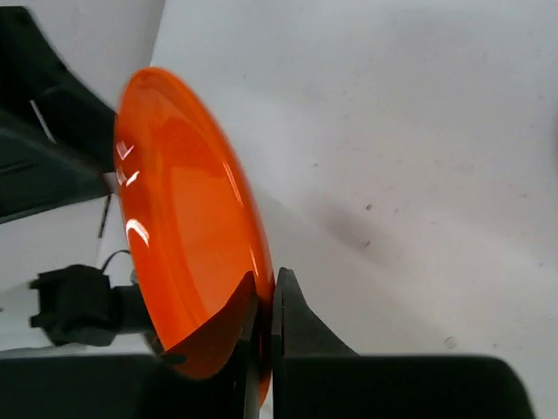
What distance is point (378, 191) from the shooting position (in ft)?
0.969

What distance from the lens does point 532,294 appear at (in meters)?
0.211

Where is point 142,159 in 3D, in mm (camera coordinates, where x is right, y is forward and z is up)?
(-72, 218, 26)

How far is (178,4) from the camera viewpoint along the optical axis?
0.610m

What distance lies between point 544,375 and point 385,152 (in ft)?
0.546

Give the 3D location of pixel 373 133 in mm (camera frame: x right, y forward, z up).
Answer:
(70, 304, 56)

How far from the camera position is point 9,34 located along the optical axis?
227 mm

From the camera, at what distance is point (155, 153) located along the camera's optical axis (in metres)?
0.210

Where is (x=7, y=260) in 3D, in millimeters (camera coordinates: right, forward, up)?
(-468, 710, -87)

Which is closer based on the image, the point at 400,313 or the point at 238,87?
the point at 400,313

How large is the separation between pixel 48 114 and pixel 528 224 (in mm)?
273

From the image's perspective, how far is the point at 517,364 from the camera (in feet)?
0.695

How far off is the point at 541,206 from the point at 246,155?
28.4 centimetres

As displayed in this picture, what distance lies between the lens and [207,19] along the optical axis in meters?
0.533

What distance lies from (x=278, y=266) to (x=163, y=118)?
21.0 centimetres

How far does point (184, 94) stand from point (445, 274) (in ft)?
0.617

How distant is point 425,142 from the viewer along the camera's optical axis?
27.0 centimetres

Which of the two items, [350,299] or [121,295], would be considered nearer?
[350,299]

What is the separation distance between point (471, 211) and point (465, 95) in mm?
72

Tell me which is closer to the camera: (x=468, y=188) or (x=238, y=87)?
(x=468, y=188)

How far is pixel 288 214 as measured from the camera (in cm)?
36.9

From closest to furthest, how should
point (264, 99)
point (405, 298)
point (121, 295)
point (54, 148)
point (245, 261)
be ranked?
point (245, 261) → point (54, 148) → point (405, 298) → point (264, 99) → point (121, 295)

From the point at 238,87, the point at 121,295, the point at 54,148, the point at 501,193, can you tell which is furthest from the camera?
the point at 121,295
